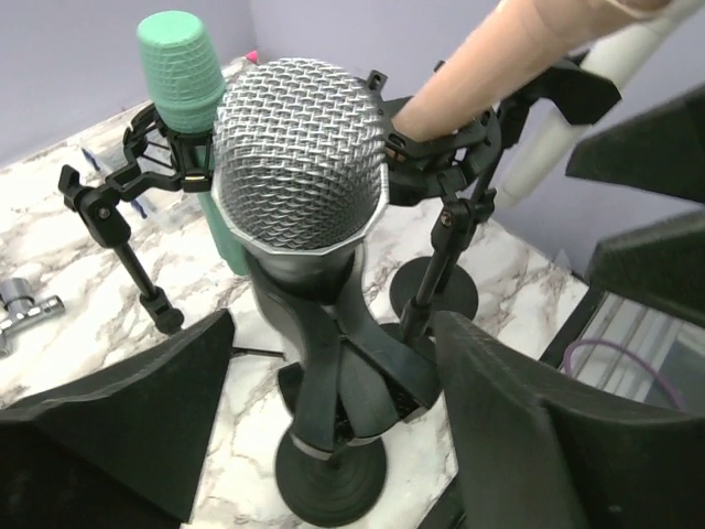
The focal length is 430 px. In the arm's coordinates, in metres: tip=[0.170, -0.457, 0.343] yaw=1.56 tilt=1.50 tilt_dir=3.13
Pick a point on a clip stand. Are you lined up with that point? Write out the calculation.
Clip stand: pixel (564, 83)
Going straight down, the gripper lands at: (321, 484)
Error right in the picture ≈ 0.153 m
Error up in the picture ≈ 0.205 m
Picture right, in the arm's axes = (cos(yaw), sin(yaw)) = (cos(1.56), sin(1.56)) = (0.011, 1.000)
Picture up, in the arm's axes = (-sin(yaw), cos(yaw)) = (-1.000, 0.011)
Move = error right × picture right + error up × picture up = 0.153 × (0.011, 1.000) + 0.205 × (-1.000, 0.011) = (-0.203, 0.155) m
Target = tip + move = (0.170, -0.457) + (-0.203, 0.155) = (-0.033, -0.302) m
Length of the move = √((-0.203)² + 0.155²) = 0.255 m
Lined up (within 0.02 m)? 0.255 ≥ 0.02, so no
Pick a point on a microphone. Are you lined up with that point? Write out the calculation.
Microphone: pixel (620, 54)
Going straight down, the gripper lands at: (321, 484)
Error right in the picture ≈ 0.181 m
Error up in the picture ≈ 0.206 m
Picture right, in the arm's axes = (cos(yaw), sin(yaw)) = (cos(1.56), sin(1.56)) = (0.011, 1.000)
Picture up, in the arm's axes = (-sin(yaw), cos(yaw)) = (-1.000, 0.011)
Move = error right × picture right + error up × picture up = 0.181 × (0.011, 1.000) + 0.206 × (-1.000, 0.011) = (-0.204, 0.183) m
Target = tip + move = (0.170, -0.457) + (-0.204, 0.183) = (-0.034, -0.274) m
Length of the move = √((-0.204)² + 0.183²) = 0.274 m
Lined up (within 0.02 m)? 0.274 ≥ 0.02, so no
